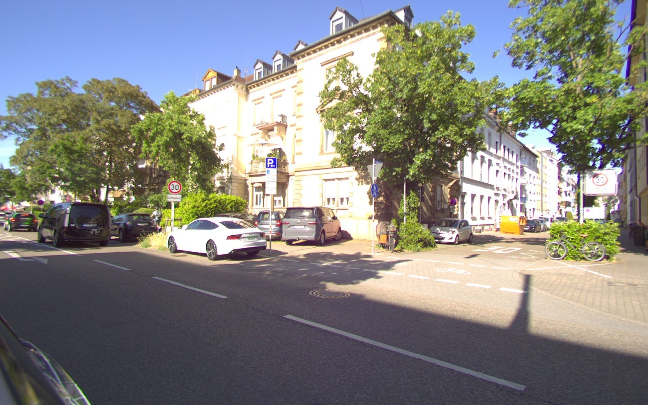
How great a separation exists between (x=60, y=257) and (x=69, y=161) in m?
18.0

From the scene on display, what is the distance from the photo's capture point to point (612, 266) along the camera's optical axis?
11.5 metres

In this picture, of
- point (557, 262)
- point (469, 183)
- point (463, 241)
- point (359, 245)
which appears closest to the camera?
point (557, 262)

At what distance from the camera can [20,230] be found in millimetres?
25671

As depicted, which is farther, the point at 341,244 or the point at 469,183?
the point at 469,183

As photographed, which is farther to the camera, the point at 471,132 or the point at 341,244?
the point at 341,244

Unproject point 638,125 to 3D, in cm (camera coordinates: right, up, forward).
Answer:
(1107, 257, 1165)

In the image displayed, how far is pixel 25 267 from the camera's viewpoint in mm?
9340

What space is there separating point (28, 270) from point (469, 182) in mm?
31806

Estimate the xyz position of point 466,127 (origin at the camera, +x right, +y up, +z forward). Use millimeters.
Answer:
(6836, 3307, 15583)

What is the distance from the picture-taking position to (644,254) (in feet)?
52.6

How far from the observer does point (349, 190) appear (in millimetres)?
21373

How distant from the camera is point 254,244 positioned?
11.5 metres

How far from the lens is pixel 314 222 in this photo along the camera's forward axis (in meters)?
15.4

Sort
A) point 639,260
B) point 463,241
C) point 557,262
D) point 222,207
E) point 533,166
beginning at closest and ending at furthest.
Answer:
point 557,262 < point 639,260 < point 463,241 < point 222,207 < point 533,166

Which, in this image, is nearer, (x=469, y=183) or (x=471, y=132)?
(x=471, y=132)

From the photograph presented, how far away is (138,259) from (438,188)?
21.5 meters

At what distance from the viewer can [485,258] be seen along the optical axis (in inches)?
534

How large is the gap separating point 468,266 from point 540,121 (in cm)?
1001

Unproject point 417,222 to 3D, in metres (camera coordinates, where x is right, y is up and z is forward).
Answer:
(4.72, -1.01, 16.10)

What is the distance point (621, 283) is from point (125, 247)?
61.8 ft

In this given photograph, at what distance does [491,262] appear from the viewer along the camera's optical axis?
12178mm

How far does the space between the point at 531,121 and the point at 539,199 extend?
188 feet
